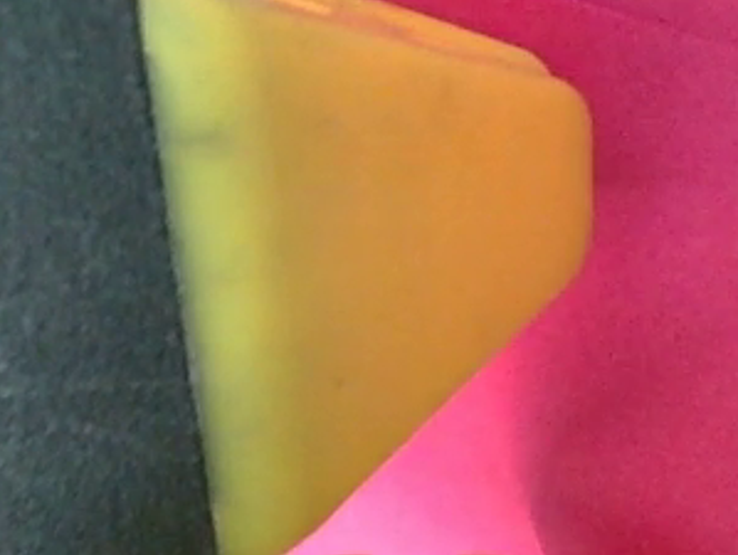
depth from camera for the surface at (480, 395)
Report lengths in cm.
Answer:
It's 10 centimeters away.
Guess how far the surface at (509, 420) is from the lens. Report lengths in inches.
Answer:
4 inches or so.
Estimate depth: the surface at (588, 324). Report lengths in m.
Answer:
I'd estimate 0.09 meters.
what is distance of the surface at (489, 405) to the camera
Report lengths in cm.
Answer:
Approximately 10 centimeters.
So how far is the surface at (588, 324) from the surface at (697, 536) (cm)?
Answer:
It comes to 2 centimeters.
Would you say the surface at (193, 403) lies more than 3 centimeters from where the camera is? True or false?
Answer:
True.
